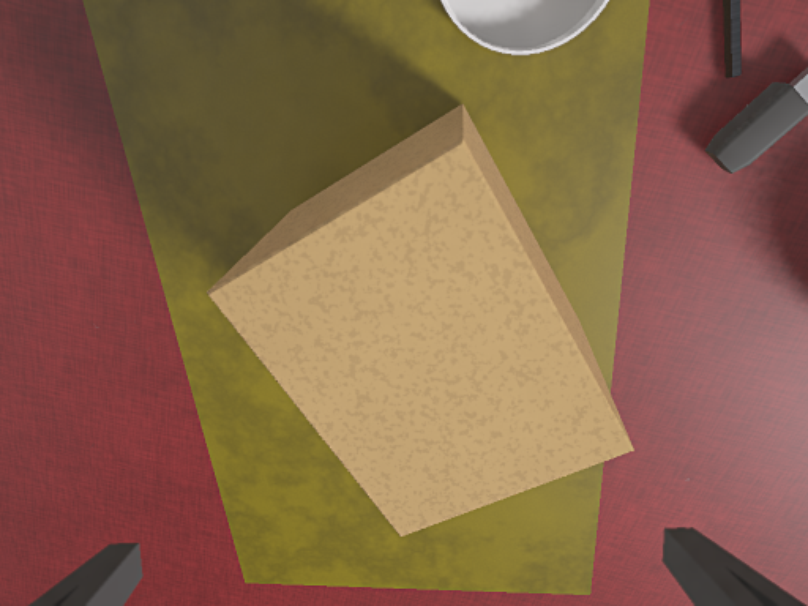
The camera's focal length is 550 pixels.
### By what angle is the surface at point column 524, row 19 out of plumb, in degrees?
90

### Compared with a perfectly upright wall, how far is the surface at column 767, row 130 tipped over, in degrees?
90

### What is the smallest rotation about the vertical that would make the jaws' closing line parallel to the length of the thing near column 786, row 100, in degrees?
49

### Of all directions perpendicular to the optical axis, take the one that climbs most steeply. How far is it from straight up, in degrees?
64

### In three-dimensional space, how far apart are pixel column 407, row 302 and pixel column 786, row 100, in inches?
5.9

